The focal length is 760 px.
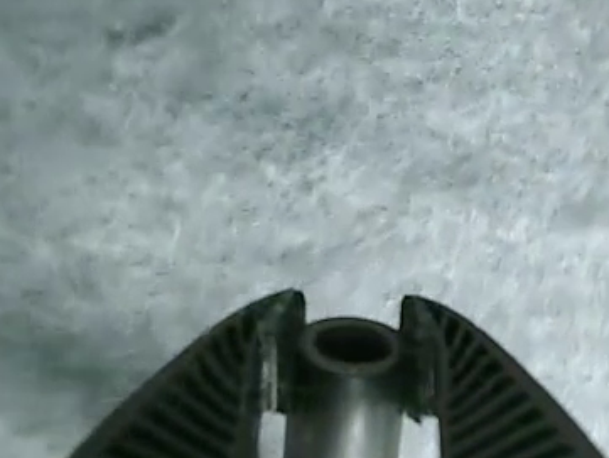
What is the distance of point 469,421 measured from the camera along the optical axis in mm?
98

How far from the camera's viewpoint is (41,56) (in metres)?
0.229

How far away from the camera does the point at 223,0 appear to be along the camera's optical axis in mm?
224

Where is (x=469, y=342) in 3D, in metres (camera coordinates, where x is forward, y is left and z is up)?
(0.116, -0.025, -0.017)

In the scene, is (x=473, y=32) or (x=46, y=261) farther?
(x=46, y=261)

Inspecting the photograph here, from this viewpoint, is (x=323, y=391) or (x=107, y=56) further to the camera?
(x=107, y=56)

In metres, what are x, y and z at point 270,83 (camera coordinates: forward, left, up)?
(0.227, 0.010, 0.043)

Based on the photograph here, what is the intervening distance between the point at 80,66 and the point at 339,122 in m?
0.077

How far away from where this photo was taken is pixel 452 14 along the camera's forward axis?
22.1 centimetres

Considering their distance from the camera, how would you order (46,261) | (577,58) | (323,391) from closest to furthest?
(323,391) < (577,58) < (46,261)

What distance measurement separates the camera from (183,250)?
239 millimetres

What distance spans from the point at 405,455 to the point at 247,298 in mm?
73

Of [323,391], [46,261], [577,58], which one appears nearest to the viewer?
[323,391]

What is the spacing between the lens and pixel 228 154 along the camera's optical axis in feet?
0.759

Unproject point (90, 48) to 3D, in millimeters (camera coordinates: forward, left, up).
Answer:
(228, 62, 53)

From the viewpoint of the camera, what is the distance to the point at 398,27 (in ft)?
0.729

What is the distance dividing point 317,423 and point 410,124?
0.422 feet

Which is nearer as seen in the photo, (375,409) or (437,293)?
(375,409)

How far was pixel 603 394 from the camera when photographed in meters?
0.245

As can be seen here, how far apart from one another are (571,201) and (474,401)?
0.145 m

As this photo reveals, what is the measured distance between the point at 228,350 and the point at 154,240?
0.131 meters

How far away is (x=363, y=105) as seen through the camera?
227 mm

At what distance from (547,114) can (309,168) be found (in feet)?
0.245
